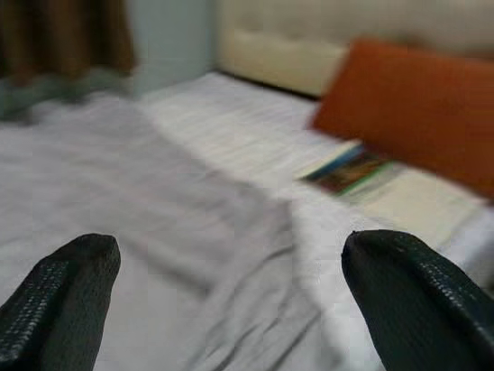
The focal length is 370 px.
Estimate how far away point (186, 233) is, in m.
0.537
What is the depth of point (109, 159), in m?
0.761
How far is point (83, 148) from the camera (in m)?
0.796
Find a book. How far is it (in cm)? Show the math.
Position in the image: (416, 202)
Opposite edges: (326, 158), (462, 224)
Size in the image = √((462 - 326)² + (224 - 158)²) = 151 px
Actual size ≈ 28.0 cm
Distance = focal length × actual size / size in the image = 370 × 28.0 / 151 = 68.6 cm
